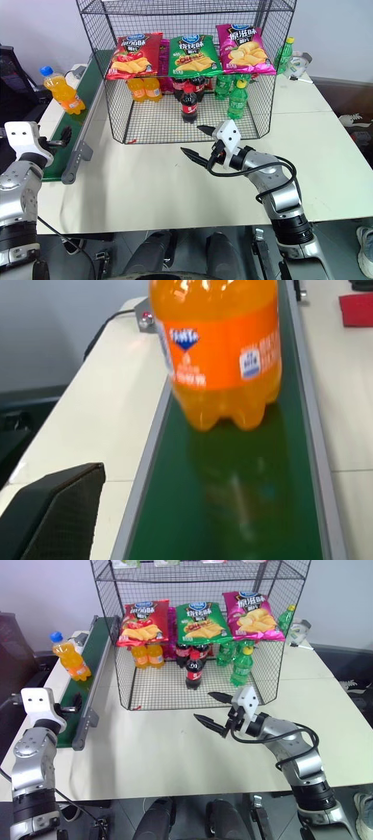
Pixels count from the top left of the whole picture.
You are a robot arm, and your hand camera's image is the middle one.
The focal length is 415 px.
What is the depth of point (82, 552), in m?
0.085
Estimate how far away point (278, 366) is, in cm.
22.3
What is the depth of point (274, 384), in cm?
22.4
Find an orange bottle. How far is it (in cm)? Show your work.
Location: (211, 311)
Endpoints: (155, 316), (277, 296)
Size in the image = sqrt((277 - 155)**2 + (316 - 296)**2) = 124 px
Real size ~ 6.1 cm
Depth = focal length * real size / size in the image = 415 * 6.1 / 124 = 20.4 cm
